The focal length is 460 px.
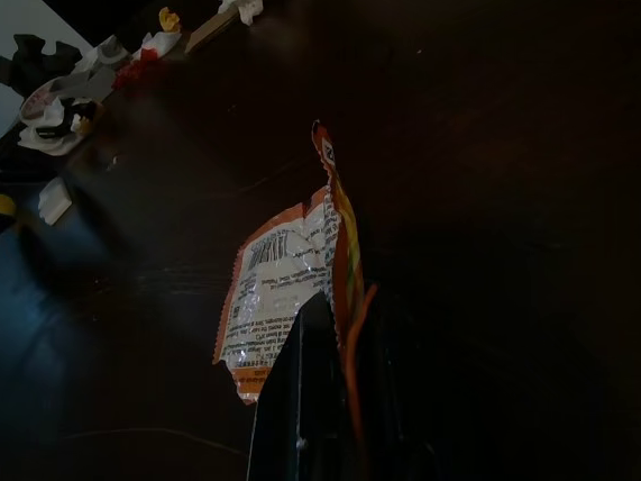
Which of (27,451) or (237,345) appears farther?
(27,451)

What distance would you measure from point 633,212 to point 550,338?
0.037m

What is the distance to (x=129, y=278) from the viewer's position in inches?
9.69

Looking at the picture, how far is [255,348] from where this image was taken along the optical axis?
132 mm

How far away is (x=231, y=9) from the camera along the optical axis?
0.401 metres

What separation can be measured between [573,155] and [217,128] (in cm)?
21.5

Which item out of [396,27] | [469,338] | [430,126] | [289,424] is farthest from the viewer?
[396,27]

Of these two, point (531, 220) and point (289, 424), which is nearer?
point (289, 424)

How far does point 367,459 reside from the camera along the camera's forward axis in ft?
0.232

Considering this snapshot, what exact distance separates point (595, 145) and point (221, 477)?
0.483 feet

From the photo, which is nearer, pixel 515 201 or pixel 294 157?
pixel 515 201

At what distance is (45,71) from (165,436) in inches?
25.50

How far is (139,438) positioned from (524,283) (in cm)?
14.7

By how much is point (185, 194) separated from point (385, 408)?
21.7 centimetres

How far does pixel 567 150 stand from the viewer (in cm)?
13.3

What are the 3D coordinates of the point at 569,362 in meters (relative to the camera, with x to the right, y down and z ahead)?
(0.056, 0.027, 0.104)

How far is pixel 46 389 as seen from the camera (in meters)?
0.231

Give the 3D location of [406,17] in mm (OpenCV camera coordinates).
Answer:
(43, -111, 226)

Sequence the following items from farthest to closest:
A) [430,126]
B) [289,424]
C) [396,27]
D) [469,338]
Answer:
[396,27] > [430,126] > [469,338] > [289,424]

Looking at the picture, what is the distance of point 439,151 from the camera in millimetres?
163

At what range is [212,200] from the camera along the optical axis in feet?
0.787

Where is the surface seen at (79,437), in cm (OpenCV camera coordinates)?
(-10.3, 8.4, 19.3)

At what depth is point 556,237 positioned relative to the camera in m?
0.121
